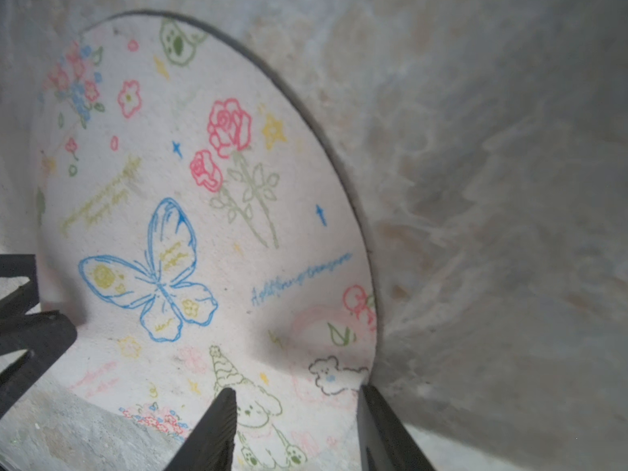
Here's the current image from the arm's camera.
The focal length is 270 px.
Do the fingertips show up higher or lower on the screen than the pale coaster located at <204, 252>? Lower.
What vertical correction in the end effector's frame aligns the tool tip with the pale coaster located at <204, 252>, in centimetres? up 3.7
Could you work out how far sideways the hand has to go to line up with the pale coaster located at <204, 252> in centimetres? left 3.7
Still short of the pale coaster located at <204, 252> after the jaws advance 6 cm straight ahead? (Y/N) N.
